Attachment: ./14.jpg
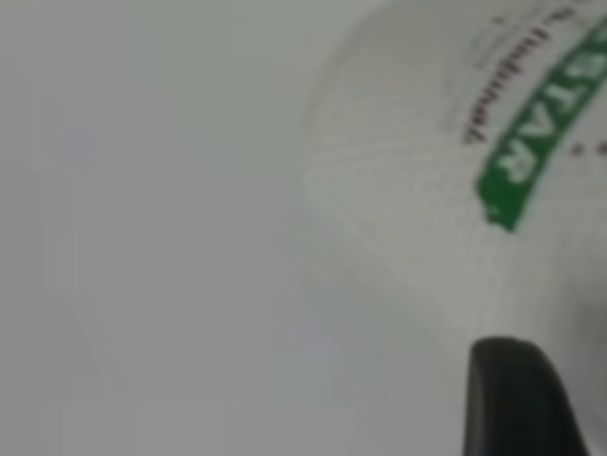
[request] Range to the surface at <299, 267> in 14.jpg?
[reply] 0.316 metres.
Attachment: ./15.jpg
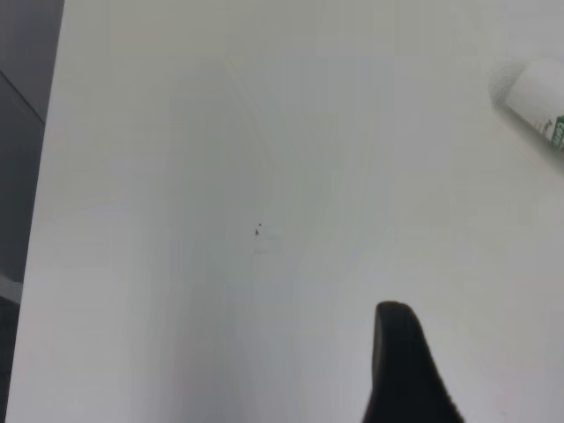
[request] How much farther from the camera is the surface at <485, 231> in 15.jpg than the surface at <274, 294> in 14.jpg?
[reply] 0.189 metres.
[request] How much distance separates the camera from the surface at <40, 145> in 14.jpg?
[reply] 0.418 metres.
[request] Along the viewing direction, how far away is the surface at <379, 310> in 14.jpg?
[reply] 0.296 metres.
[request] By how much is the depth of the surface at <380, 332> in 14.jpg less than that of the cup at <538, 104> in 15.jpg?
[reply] 0.232 metres.
